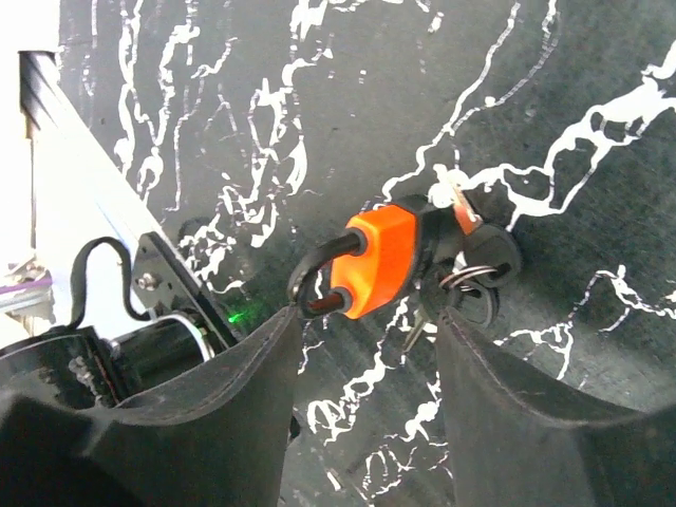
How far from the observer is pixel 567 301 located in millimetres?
163

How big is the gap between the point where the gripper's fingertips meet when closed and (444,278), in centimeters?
6.1

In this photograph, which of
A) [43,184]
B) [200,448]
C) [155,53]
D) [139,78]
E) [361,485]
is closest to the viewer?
[200,448]

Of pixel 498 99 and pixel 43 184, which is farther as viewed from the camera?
pixel 43 184

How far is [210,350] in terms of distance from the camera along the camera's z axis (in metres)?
0.32

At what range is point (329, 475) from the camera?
0.969ft

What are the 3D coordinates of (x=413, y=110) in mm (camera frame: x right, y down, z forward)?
(31, -59, 187)

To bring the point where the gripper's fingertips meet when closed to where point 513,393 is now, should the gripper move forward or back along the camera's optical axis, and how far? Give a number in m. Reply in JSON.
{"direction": "back", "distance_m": 0.073}

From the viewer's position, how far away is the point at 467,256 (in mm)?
182

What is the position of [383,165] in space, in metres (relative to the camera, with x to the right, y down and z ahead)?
(0.021, -0.039, 0.204)

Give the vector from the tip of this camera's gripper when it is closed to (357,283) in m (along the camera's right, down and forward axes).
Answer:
(0.004, -0.008, 0.025)

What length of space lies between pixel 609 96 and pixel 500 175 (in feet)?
0.15

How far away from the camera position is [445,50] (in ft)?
0.56

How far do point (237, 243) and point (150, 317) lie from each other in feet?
0.48

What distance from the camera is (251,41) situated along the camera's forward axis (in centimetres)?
24.1

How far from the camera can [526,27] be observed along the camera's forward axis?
0.492ft

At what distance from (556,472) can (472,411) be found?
0.04m

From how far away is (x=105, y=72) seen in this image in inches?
14.01

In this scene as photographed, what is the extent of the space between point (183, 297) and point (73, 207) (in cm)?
20.5

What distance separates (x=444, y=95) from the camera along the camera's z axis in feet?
0.58

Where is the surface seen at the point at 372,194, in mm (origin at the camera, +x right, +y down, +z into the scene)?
(16, -27, 212)

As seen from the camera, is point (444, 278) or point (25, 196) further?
point (25, 196)

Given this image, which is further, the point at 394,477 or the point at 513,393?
the point at 394,477

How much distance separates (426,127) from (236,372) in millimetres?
132

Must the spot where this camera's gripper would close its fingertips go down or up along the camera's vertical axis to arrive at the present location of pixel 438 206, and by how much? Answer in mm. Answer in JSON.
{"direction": "up", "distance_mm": 39}

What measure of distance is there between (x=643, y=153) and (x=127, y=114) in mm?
337

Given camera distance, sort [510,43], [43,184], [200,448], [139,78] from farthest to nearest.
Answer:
[43,184], [139,78], [510,43], [200,448]
